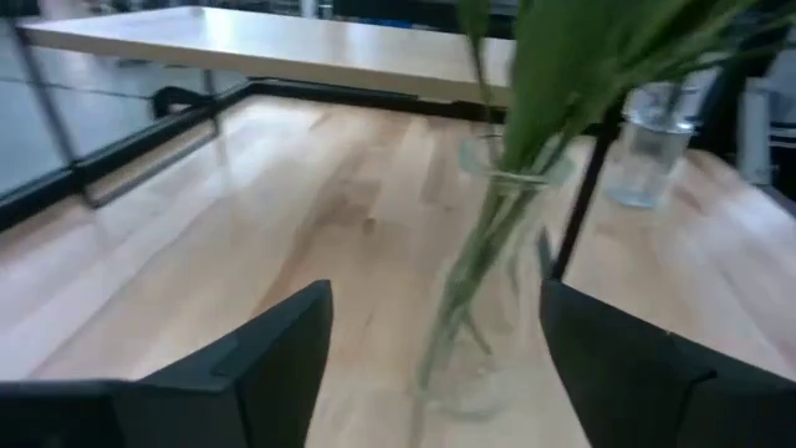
How far should I advance the hand so its fingertips are level with the vase located at x=479, y=325? Tell me briefly. Answer: 144 mm forward.
With a tolerance of 50 mm, is the gripper pointed at the vase located at x=479, y=325? Answer: No.
